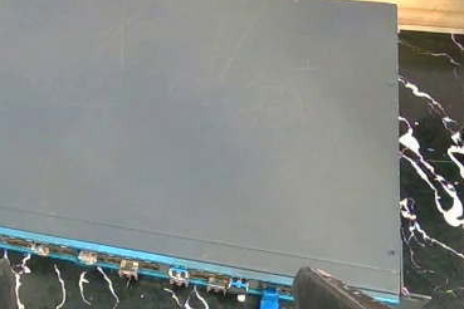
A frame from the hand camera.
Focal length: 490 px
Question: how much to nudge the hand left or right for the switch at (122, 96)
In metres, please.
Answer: Left 0.03 metres

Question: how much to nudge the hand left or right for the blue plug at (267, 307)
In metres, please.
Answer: Right 0.08 metres

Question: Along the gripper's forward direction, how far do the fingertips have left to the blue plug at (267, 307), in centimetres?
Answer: 9 centimetres

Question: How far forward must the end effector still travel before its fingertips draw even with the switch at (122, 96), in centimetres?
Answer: 27 centimetres

